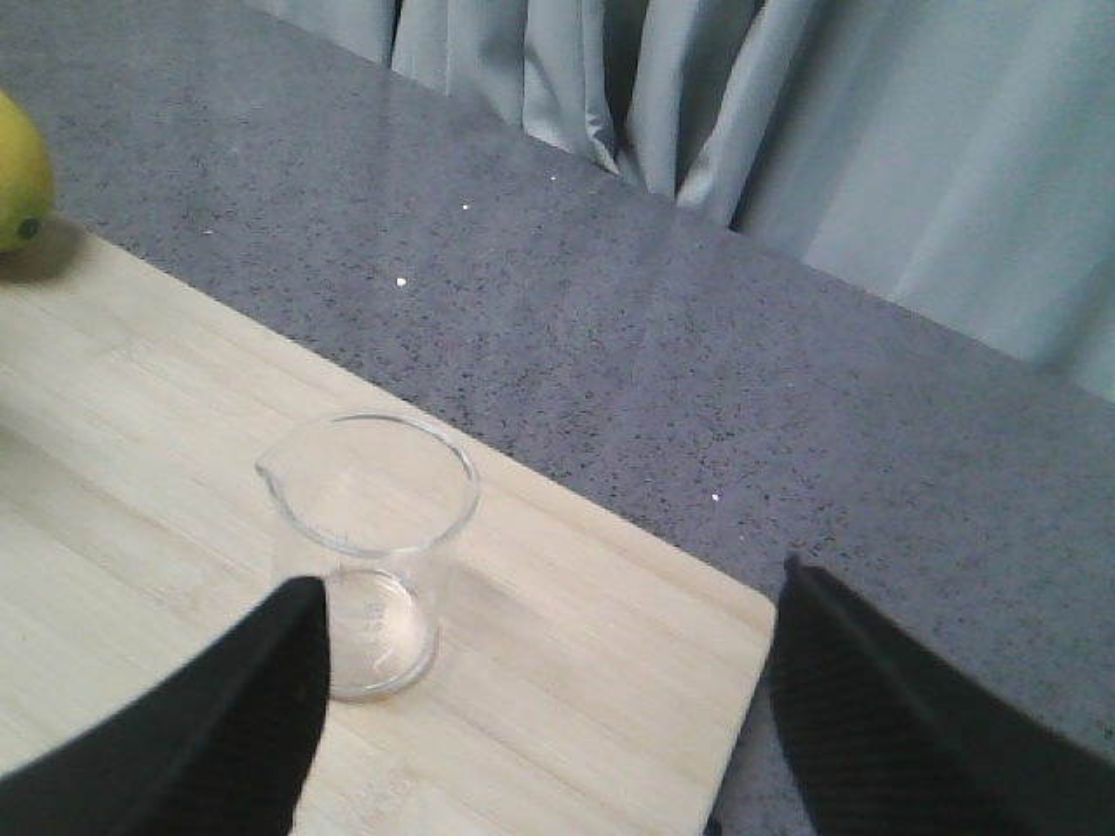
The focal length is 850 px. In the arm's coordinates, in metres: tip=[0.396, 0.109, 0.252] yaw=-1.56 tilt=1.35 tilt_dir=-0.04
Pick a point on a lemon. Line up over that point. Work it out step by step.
Lemon: at (23, 173)
Where the gripper would land: below the image
Gap right in the image ≈ -0.185 m
Gap up in the image ≈ 0.227 m
Image right, in the arm's axes = (cos(yaw), sin(yaw)) = (cos(-1.56), sin(-1.56)) = (0.011, -1.000)
Image up, in the arm's axes = (-sin(yaw), cos(yaw)) = (1.000, 0.011)
Move = gap right * image right + gap up * image up = -0.185 * (0.011, -1.000) + 0.227 * (1.000, 0.011) = (0.225, 0.187) m
New position = tip + move = (0.396, 0.109) + (0.225, 0.187) = (0.621, 0.296) m
Distance to move = sqrt(0.225^2 + 0.187^2) = 0.293 m
Lined up before the move (within 0.02 m)? 0.293 >= 0.02, so no
